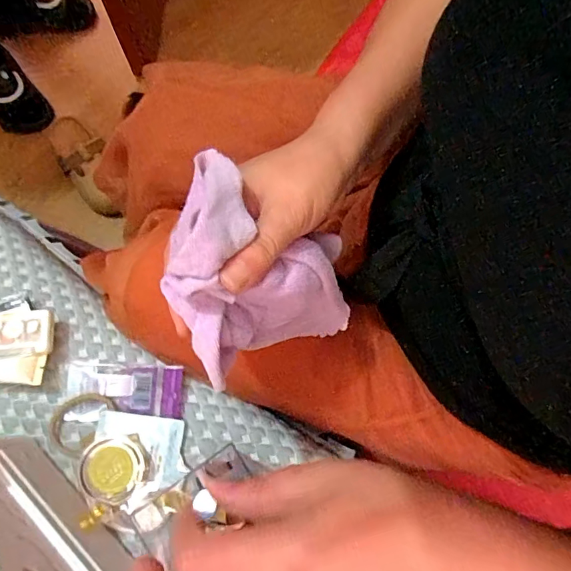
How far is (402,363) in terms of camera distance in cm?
39.2

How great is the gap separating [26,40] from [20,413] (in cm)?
97.1

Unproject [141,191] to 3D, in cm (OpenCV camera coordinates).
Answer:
(-15.5, -10.2, 49.7)

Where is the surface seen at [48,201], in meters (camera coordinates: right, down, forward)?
(-0.518, -0.184, 1.008)

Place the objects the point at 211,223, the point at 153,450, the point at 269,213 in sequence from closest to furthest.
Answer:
the point at 211,223
the point at 269,213
the point at 153,450

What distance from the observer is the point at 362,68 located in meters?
0.323

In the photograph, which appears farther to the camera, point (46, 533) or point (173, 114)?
point (173, 114)

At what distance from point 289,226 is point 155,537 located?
0.927 ft

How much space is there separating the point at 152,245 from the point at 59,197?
73.1 cm

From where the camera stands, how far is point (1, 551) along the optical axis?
0.265 meters

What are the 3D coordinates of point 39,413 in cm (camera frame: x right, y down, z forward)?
(-21.0, 10.9, 39.3)

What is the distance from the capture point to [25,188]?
99.4cm

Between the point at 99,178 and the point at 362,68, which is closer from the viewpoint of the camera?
the point at 362,68

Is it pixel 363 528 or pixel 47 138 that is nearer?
pixel 363 528

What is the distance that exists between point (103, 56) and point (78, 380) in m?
0.979

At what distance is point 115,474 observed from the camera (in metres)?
0.360

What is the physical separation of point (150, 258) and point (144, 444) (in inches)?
6.04

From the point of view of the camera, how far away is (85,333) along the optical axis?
16.21 inches

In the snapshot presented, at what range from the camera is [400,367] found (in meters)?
0.392

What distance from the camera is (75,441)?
1.267ft

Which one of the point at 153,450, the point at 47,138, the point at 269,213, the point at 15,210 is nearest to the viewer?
the point at 269,213

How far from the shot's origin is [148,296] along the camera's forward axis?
39.3 cm

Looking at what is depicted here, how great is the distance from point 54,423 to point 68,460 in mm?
33
